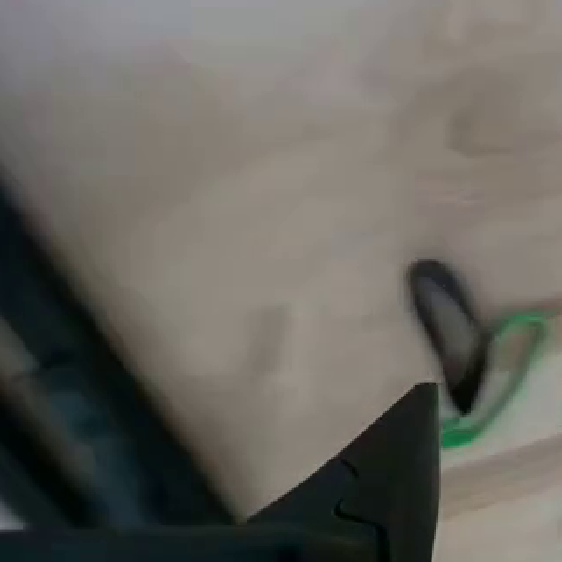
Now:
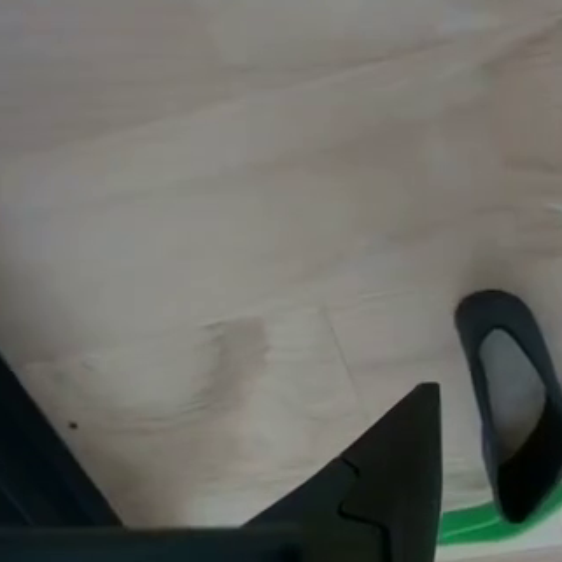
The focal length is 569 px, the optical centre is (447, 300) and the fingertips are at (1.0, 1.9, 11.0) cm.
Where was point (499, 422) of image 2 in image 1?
[449, 357]
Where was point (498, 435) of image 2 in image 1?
[448, 367]
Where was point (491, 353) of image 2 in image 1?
[435, 305]
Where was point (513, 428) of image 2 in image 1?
[458, 359]
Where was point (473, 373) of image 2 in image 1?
[425, 321]
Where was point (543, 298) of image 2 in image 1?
[461, 260]
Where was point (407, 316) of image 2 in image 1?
[373, 285]
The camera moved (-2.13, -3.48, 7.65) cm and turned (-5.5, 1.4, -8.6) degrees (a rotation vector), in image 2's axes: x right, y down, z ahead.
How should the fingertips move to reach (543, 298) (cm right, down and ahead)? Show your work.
Same point in image 1: (461, 260)
Lens distortion: small
Without the rotation = (461, 260) rotated by (5.5, -1.4, 8.6) degrees = (457, 206)
Shift in y = 206 - 298 = -92 px
Pixels from centre = 206 - 300 = -94 px
Depth = (focal length · move down - pixels from centre · move ahead) / shift = (569 · (-3.48) - (-94) · 7.65) / (-92) = (-1980.12 - (-719.1)) / (-92) = -1261.02 / (-92) = 13.7 cm
Right of the camera = (x - centre x) · depth / focal length = (543 - 447) · 13.7 / 569 = 2.3 cm
Down from the camera = (y - centre y) · depth / focal length = (298 - 300) · 13.7 / 569 = 0.0 cm
Offset = (right, down, depth) - fingertips = (2.3, 0.0, 13.7) - (1.0, 1.9, 11.0) = (1.3, -1.9, 2.7) cm
Would the fingertips close on that exact spot? no
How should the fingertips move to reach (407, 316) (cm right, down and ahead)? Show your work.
Same point in image 1: (373, 285)
Lens distortion: small
Without the rotation = (373, 285) rotated by (5.5, -1.4, 8.6) degrees = (365, 218)
Shift in y = 218 - 316 = -98 px
Pixels from centre = 218 - 300 = -82 px
Depth = (focal length · move down - pixels from centre · move ahead) / shift = (569 · (-3.48) - (-82) · 7.65) / (-98) = (-1980.12 - (-627.3)) / (-98) = -1352.82 / (-98) = 13.8 cm
Right of the camera = (x - centre x) · depth / focal length = (407 - 447) · 13.8 / 569 = -1.0 cm
Down from the camera = (y - centre y) · depth / focal length = (316 - 300) · 13.8 / 569 = 0.4 cm
Offset = (right, down, depth) - fingertips = (-1.0, 0.4, 13.8) - (1.0, 1.9, 11.0) = (-2.0, -1.5, 2.8) cm
Would the fingertips close on that exact spot? no
